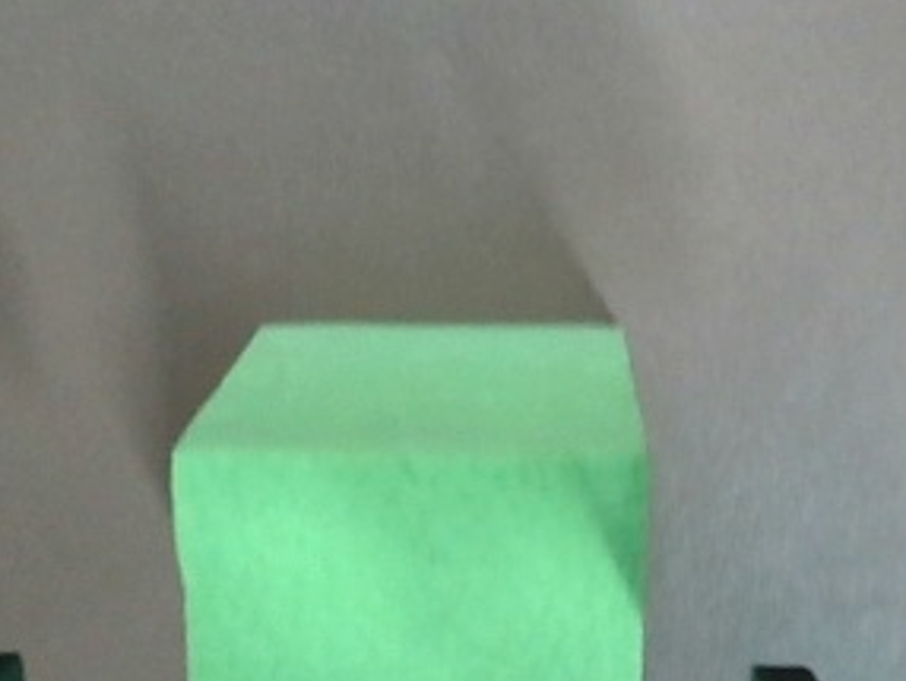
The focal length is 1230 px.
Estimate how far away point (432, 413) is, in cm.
16.7
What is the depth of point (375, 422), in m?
0.163
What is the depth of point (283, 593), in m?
0.156
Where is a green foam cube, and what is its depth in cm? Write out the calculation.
Position in the image: (410, 502)
Opposite edges: (188, 604), (641, 604)
Size in pixels = 641 - 188 = 453 px
Physical size: about 5.8 cm
Depth = focal length * physical size / size in pixels = 1230 * 5.8 / 453 = 15.7 cm
